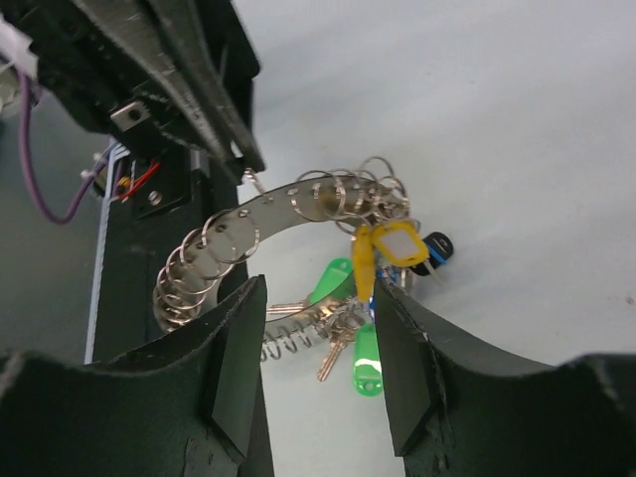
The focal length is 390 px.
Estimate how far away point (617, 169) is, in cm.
27.2
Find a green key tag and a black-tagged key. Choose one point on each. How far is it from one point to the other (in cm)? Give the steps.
Green key tag: at (368, 370), depth: about 25.6 cm
Black-tagged key: at (440, 245), depth: about 27.7 cm
Difference in the image plane: about 9.8 cm
Depth difference = 27.7 - 25.6 = 2.1 cm
Distance = sqrt(difference in the image plane^2 + depth difference^2) = sqrt(9.8^2 + 2.1^2) = 10.0 cm
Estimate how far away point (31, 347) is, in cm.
38.4
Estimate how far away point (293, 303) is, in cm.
31.0
